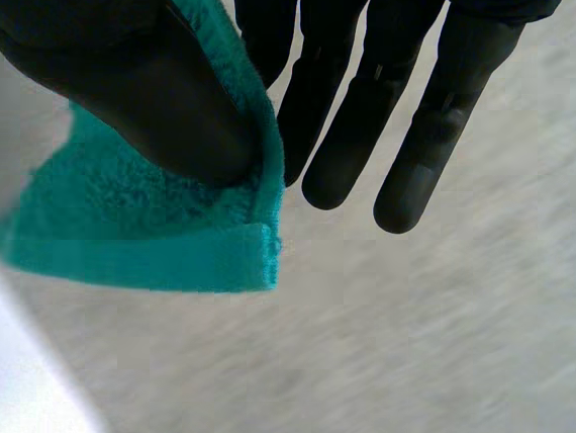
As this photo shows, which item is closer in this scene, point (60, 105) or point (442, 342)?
point (60, 105)

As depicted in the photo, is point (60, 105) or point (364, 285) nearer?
point (60, 105)

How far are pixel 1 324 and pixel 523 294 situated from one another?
74.2 centimetres

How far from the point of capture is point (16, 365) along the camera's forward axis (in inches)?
18.39

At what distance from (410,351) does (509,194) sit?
28.1cm

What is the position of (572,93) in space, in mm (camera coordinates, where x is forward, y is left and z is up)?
(603, -423, 183)

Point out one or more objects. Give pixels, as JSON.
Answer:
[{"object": "towel", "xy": [138, 213]}]

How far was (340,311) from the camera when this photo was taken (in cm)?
59.0

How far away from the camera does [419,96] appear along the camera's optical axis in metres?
0.572

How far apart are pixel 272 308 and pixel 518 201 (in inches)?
15.94

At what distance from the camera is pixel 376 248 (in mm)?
587

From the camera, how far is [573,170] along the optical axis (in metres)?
0.618

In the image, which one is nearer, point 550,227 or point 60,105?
point 60,105

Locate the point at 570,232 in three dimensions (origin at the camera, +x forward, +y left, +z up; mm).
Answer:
(629, -440, -24)

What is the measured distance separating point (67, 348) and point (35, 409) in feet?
0.310

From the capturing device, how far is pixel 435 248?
60.0 cm

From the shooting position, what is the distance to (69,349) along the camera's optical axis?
54.3cm

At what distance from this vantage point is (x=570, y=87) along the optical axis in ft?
1.973
